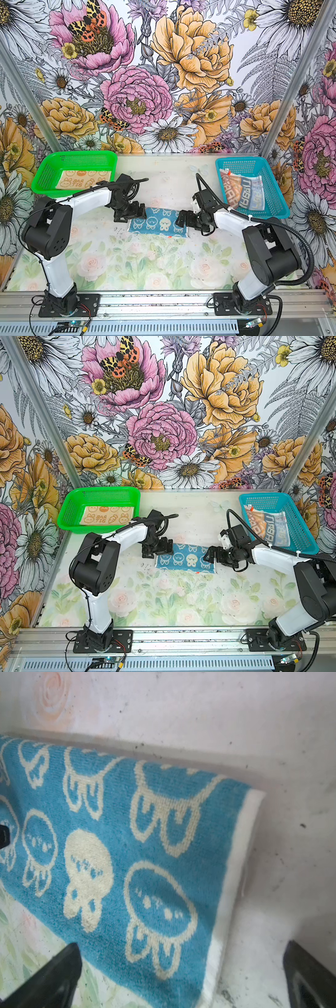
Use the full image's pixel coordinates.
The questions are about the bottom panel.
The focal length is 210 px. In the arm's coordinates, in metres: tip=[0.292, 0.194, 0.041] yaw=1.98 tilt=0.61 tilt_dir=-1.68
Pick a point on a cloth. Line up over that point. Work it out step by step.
Cloth: pixel (116, 820)
Going straight down, the gripper lands at: (194, 935)
Error right in the picture ≈ -0.049 m
Error up in the picture ≈ 0.054 m
Picture right, in the arm's axes = (cos(yaw), sin(yaw)) = (cos(1.98), sin(1.98)) = (-0.398, 0.917)
Picture up, in the arm's axes = (-sin(yaw), cos(yaw)) = (-0.917, -0.398)
Move = error right * picture right + error up * picture up = -0.049 * (-0.398, 0.917) + 0.054 * (-0.917, -0.398) = (-0.030, -0.066) m
Target = tip + move = (0.292, 0.194) + (-0.030, -0.066) = (0.262, 0.128) m
Length of the move = sqrt((-0.030)^2 + (-0.066)^2) = 0.072 m
Lined up already (within 0.02 m)? 0.072 >= 0.02, so no
